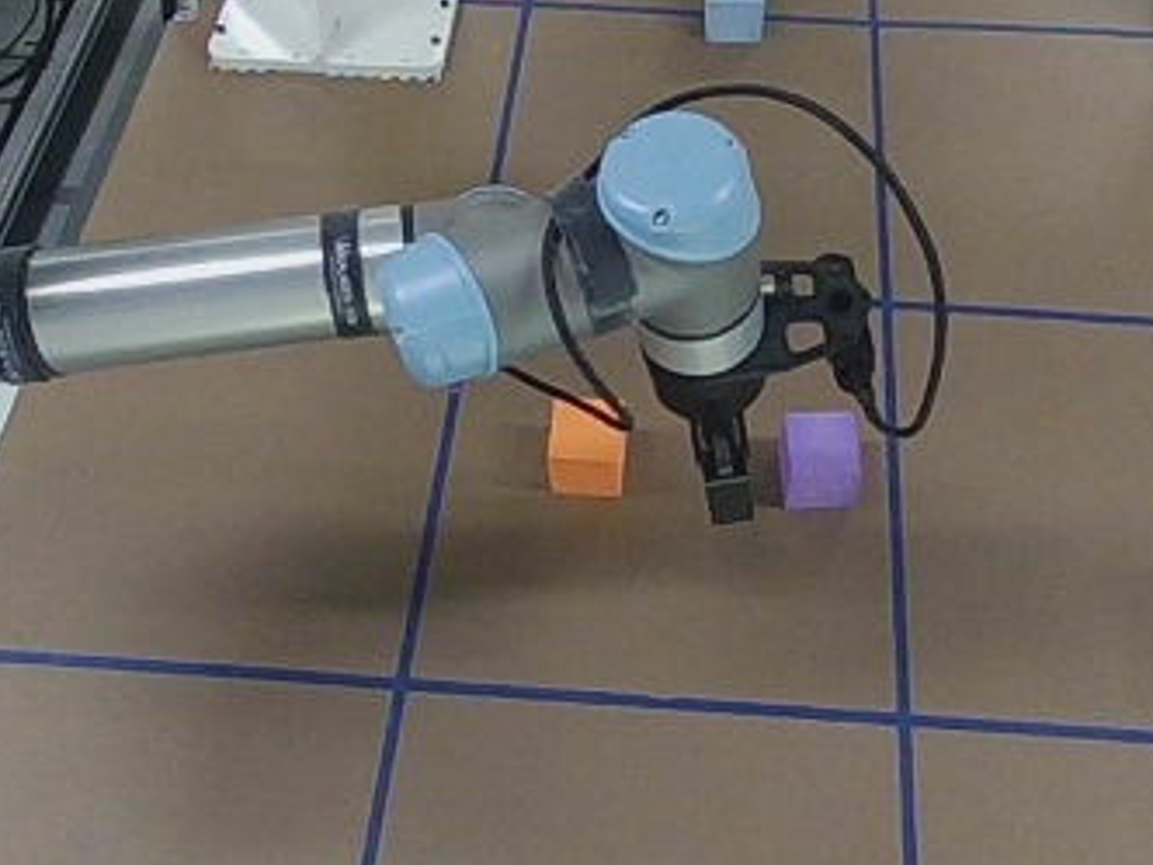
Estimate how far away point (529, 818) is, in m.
0.959
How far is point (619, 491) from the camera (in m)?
1.112
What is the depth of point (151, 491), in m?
1.116
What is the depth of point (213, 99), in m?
1.391
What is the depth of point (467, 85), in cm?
139.9
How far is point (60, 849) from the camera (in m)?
0.948
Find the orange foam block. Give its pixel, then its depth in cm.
(585, 453), 107.0 cm
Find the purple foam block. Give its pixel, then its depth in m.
(821, 449), 1.073 m
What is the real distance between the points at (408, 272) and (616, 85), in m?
0.814
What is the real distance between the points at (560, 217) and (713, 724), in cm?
52.6
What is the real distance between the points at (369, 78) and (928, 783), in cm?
91.2
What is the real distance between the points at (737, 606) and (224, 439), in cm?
48.2
